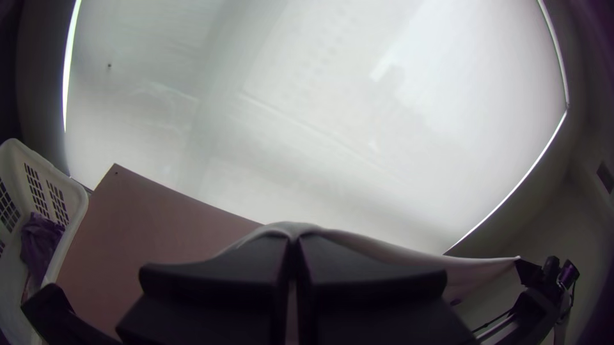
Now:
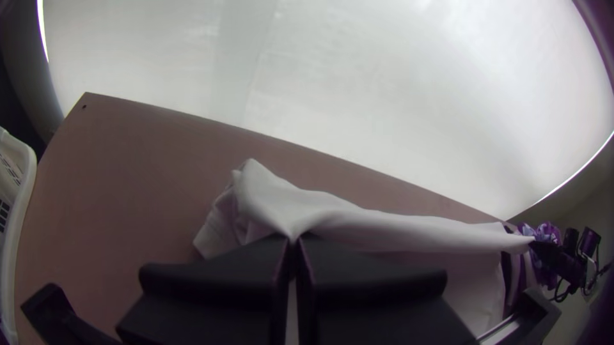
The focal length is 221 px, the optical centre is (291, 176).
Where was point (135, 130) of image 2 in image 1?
[150, 194]
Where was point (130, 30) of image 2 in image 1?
[140, 127]
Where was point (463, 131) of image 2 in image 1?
[344, 202]
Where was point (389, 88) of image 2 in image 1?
[285, 180]
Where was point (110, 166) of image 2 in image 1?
[138, 210]
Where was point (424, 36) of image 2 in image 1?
[303, 150]
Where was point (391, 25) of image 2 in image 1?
[282, 147]
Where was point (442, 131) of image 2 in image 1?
[327, 203]
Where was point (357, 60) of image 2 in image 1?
[265, 166]
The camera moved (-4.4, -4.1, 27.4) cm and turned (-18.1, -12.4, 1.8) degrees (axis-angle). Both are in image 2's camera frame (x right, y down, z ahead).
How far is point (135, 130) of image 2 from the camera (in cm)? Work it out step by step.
In image 1: (150, 194)
Lens distortion: too large to triangulate
Depth: about 19.8 cm
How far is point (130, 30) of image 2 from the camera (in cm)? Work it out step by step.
In image 1: (140, 127)
Lens distortion: too large to triangulate
Depth: about 22.9 cm
